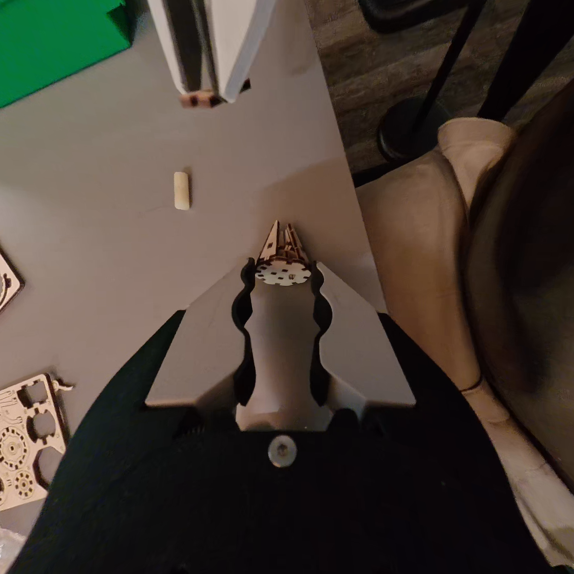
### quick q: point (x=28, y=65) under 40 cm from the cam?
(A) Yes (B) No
A

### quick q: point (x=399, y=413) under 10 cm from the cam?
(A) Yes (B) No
A

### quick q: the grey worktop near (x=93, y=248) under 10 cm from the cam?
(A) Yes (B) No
B

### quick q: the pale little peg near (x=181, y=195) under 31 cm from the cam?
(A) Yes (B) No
A

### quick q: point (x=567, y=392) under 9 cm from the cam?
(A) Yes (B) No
B

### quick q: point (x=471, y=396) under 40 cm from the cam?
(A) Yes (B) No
A

